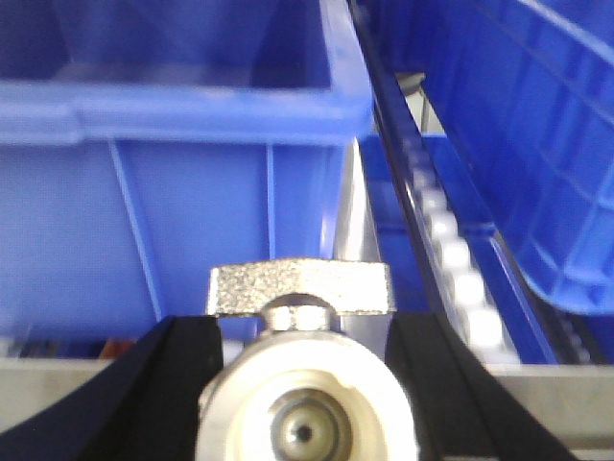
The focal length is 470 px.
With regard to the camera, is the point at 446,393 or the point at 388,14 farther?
the point at 388,14

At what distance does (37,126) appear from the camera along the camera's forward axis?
193mm

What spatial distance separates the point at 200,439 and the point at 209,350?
2.0 centimetres

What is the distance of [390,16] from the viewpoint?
2.088 feet

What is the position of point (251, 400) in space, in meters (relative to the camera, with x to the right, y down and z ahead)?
(-0.008, 0.034, 0.086)

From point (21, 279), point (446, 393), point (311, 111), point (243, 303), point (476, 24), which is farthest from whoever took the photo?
point (476, 24)

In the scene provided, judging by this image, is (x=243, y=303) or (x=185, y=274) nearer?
(x=243, y=303)

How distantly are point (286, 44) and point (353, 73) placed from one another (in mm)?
417

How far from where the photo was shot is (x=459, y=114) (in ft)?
1.680

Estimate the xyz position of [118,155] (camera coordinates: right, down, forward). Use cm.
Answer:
(-7.9, -2.5, 21.2)

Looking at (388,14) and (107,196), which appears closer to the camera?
(107,196)

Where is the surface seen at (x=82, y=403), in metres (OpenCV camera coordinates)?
(-0.033, 0.030, 0.074)

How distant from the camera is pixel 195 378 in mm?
91

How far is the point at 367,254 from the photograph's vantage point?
0.399m

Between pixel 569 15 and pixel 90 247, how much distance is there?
60.4cm

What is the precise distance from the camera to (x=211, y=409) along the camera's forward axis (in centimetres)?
8.4

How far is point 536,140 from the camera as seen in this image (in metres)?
0.350

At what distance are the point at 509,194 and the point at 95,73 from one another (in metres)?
0.514

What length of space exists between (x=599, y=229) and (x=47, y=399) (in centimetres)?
34.6

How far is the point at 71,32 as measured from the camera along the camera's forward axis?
23.85 inches

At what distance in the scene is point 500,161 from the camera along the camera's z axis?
41.5 centimetres

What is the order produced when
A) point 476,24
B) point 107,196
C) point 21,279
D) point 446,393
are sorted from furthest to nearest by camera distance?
point 476,24
point 21,279
point 107,196
point 446,393

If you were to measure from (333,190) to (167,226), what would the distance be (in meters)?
0.089
